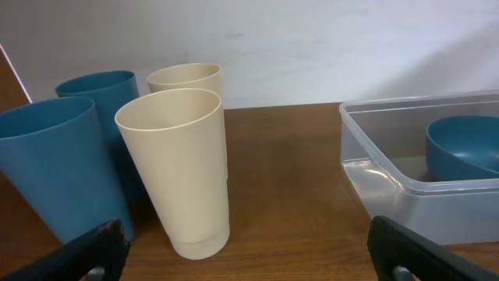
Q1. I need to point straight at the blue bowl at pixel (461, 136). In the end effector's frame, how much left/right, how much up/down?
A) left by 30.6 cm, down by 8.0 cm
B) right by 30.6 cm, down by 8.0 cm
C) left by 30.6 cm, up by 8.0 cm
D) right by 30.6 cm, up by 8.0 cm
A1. B

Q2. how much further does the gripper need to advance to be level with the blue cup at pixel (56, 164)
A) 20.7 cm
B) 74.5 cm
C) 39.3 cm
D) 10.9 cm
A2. D

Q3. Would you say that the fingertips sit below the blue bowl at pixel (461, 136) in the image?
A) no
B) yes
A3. B

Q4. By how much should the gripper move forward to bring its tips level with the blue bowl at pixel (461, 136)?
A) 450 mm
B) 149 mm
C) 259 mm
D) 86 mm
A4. C

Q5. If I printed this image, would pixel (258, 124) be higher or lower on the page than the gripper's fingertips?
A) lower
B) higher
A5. B

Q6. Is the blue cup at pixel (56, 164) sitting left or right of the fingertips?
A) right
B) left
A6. B

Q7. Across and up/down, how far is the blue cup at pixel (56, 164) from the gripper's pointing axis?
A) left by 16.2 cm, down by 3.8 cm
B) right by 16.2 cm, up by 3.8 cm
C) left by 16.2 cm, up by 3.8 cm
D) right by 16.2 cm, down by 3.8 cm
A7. A

